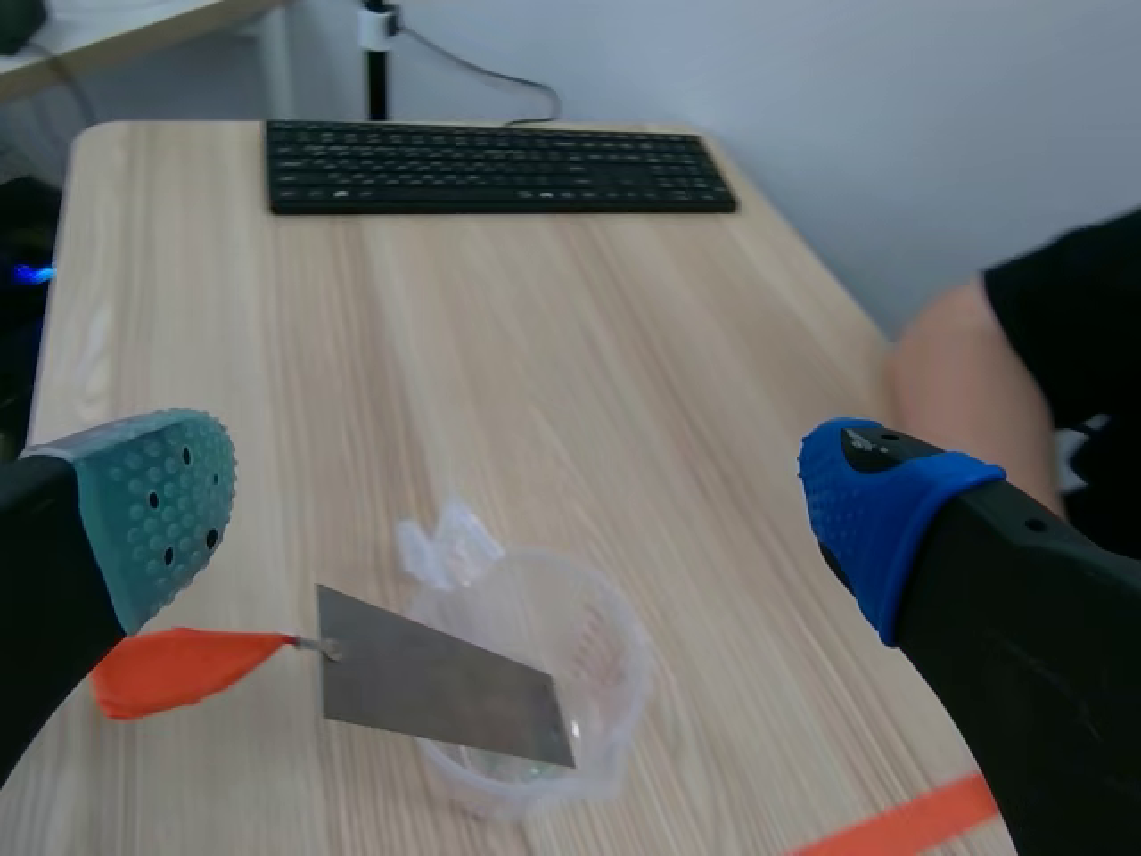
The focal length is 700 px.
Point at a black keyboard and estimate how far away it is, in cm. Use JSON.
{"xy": [327, 168], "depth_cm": 55.9}
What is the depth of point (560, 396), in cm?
46.3
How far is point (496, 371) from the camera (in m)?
0.466
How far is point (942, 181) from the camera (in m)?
0.682
